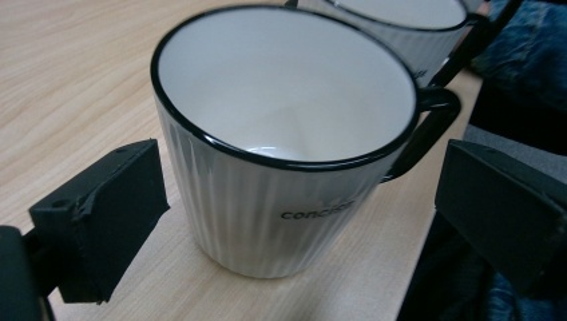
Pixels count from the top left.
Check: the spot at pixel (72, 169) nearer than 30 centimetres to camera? Yep.
